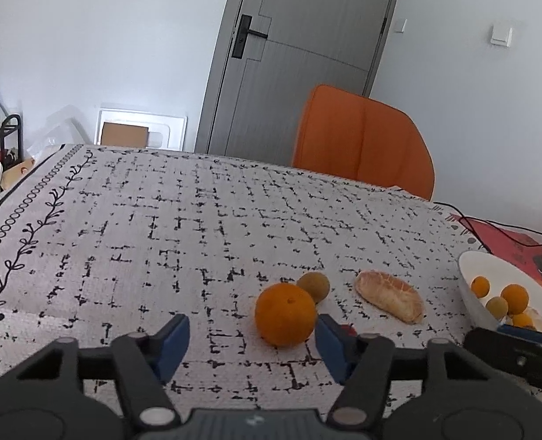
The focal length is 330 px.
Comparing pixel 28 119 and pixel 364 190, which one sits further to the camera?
pixel 28 119

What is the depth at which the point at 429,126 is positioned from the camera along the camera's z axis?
1285mm

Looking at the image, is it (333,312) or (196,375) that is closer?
(196,375)

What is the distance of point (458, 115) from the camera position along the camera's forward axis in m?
1.112

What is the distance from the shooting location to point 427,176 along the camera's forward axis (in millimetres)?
878

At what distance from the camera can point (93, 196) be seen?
0.311 metres

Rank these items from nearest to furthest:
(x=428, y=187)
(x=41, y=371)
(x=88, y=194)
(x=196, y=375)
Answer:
(x=41, y=371) → (x=196, y=375) → (x=88, y=194) → (x=428, y=187)

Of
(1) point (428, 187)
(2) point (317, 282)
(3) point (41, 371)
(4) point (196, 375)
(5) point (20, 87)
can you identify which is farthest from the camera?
(5) point (20, 87)

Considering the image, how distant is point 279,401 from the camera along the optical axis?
0.168 m

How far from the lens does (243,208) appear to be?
365 mm

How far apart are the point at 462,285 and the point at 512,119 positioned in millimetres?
959

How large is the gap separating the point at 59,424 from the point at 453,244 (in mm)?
527

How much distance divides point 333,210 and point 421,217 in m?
0.189

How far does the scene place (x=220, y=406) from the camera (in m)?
0.155

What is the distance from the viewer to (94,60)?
1.324 meters

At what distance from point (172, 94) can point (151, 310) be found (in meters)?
1.551

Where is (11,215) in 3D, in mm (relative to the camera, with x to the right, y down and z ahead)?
(-243, -9, 238)

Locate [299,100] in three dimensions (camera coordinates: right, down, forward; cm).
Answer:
(15.8, -64.4, 168.8)

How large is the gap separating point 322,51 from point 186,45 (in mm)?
704

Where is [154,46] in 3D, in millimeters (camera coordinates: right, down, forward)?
(-558, -866, 1378)

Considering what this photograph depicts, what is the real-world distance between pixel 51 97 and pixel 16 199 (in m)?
1.519

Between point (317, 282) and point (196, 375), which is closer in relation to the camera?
point (196, 375)

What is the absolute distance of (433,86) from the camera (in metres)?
1.253
